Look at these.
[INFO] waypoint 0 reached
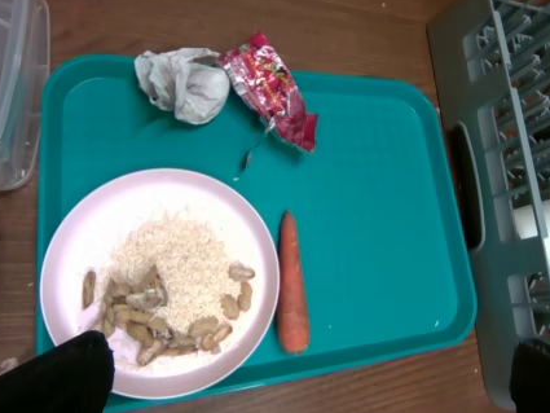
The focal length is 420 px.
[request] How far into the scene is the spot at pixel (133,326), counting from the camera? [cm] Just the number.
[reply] 34.0
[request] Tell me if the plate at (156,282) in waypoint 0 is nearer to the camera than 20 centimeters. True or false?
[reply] false
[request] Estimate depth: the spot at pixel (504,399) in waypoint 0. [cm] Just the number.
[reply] 42.1
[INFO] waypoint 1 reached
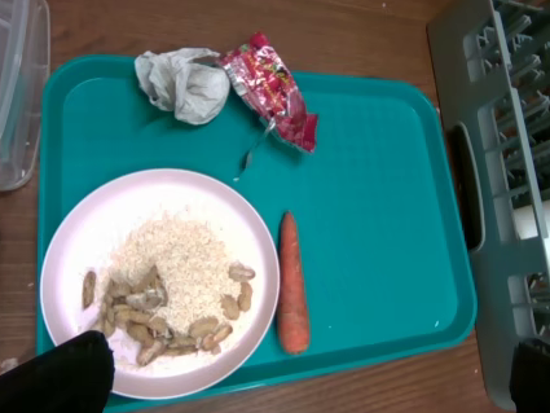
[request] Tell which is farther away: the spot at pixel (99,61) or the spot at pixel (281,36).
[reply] spot at pixel (281,36)
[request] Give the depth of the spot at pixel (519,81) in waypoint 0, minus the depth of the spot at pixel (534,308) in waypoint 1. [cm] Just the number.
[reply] 15.0
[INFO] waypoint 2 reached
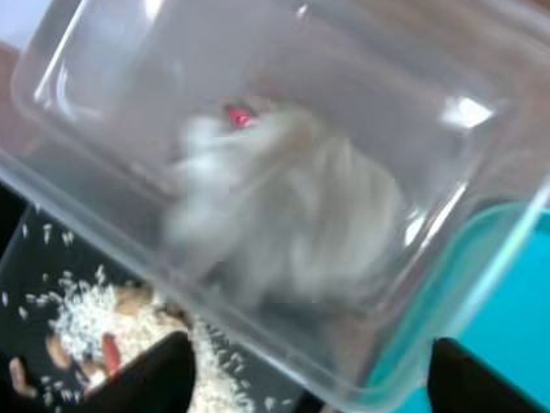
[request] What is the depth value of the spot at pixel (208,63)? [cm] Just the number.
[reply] 29.5
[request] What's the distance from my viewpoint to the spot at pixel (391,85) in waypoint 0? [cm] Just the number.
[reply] 48.7
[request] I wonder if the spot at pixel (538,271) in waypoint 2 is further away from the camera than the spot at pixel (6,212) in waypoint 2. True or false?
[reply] false
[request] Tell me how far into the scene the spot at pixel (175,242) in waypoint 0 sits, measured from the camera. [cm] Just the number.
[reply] 37.3
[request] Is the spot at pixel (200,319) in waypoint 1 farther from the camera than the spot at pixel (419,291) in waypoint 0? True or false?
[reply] false
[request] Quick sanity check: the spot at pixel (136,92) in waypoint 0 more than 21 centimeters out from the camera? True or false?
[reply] true
